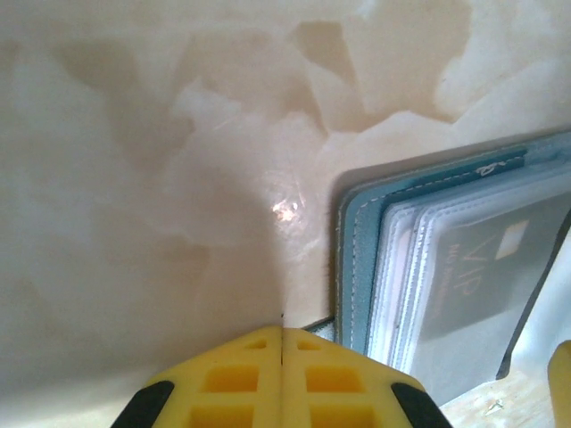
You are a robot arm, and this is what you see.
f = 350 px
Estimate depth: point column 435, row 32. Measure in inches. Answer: 2.7 inches.
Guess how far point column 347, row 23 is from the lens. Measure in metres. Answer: 0.062 metres.
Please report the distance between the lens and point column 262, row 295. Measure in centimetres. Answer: 8.5 centimetres.
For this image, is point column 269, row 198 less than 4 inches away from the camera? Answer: Yes.
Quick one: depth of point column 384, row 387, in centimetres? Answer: 6.3 centimetres.
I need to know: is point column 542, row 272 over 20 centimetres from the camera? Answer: No.
